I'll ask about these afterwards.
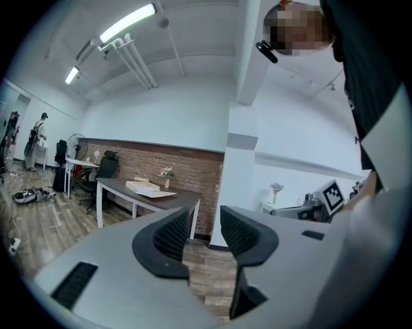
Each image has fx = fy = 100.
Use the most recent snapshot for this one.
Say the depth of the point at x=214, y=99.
1.56 metres
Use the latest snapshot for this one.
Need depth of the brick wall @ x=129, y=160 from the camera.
1.68 metres
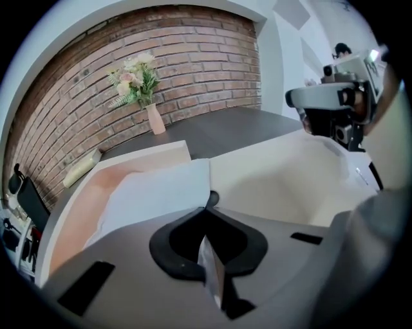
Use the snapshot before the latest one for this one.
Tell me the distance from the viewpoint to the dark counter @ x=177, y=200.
0.91 metres
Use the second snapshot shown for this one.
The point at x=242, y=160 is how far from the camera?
0.17 metres
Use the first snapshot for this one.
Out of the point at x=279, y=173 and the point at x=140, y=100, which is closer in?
The point at x=279, y=173
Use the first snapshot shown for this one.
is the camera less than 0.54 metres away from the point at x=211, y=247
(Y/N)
N
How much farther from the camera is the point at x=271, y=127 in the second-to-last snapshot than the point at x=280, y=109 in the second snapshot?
0.89 metres
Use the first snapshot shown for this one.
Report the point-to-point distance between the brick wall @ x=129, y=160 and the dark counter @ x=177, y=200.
1.55 metres
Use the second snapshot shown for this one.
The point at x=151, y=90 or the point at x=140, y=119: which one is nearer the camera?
The point at x=151, y=90
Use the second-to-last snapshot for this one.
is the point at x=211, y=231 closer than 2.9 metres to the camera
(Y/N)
Y
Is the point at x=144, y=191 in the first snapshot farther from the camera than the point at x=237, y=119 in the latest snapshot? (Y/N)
Y
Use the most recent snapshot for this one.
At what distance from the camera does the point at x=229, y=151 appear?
0.22 metres
